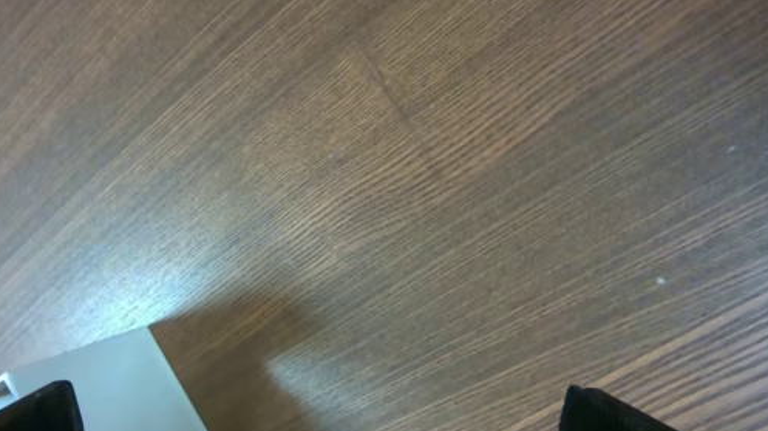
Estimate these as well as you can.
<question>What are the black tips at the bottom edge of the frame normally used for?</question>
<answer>They look like gripper fingers, used for grasping and holding objects.</answer>
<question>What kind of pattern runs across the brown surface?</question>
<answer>It has a streaky grain of fine light and dark lines running diagonally.</answer>
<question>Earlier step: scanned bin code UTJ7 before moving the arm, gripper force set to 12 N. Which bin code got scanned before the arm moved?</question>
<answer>UTJ7</answer>
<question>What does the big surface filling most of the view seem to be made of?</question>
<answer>It looks like wood or a wood-effect laminate.</answer>
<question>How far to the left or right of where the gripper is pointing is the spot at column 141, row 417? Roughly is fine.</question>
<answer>left: 11 cm</answer>
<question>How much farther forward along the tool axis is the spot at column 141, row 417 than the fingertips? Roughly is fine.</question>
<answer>14 cm</answer>
